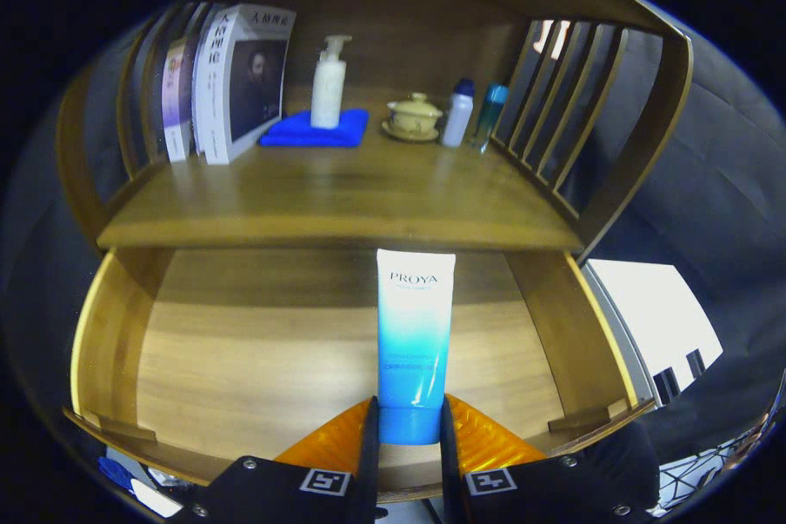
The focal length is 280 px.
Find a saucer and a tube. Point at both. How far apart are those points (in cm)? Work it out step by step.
Saucer: at (411, 136), depth ≈ 36.1 cm
Tube: at (414, 339), depth ≈ 12.5 cm
Difference in the image plane ≈ 26.8 cm
Depth difference = 36.1 - 12.5 = 23.6 cm
Straight-line distance = √(difference in the image plane² + depth difference²) = √(26.8² + 23.6²) = 35.7 cm
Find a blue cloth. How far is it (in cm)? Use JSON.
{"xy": [314, 131], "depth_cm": 31.4}
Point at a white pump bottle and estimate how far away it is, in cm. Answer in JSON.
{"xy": [329, 83], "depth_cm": 28.4}
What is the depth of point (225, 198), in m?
0.226
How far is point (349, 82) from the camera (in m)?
0.360
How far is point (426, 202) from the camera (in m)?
0.274
